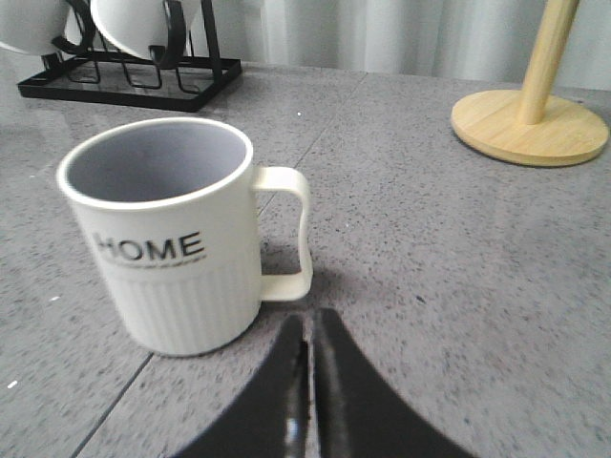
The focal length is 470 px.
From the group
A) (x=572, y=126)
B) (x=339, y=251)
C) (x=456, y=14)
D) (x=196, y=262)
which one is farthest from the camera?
(x=456, y=14)

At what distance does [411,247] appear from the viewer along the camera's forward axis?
0.990 feet

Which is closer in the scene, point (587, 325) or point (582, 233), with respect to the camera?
point (587, 325)

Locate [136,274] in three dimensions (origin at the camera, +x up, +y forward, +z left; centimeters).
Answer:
(-2.4, 19.9, 7.0)

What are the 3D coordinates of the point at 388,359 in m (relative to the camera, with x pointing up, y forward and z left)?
(-0.070, 0.234, -0.042)

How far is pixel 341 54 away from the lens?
610mm

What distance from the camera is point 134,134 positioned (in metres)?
0.228

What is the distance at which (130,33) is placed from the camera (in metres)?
0.432

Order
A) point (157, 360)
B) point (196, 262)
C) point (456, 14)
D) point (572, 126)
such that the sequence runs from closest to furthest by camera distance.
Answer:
point (196, 262) < point (157, 360) < point (572, 126) < point (456, 14)

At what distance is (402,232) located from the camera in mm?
315

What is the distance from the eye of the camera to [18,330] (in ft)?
0.834

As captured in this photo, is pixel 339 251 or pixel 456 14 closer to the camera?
pixel 339 251

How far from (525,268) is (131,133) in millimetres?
234

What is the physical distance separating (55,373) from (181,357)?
2.38 inches

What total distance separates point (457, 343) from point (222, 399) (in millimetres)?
120

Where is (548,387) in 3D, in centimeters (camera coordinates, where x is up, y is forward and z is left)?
(-7.9, 22.0, -11.4)

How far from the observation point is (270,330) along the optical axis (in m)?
0.250

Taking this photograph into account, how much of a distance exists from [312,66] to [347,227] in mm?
361

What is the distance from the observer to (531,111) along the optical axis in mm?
406

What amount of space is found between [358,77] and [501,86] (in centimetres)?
15.9

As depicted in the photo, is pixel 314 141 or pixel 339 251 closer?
pixel 339 251

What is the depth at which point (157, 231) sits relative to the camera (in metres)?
0.183

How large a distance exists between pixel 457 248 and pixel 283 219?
0.386 ft
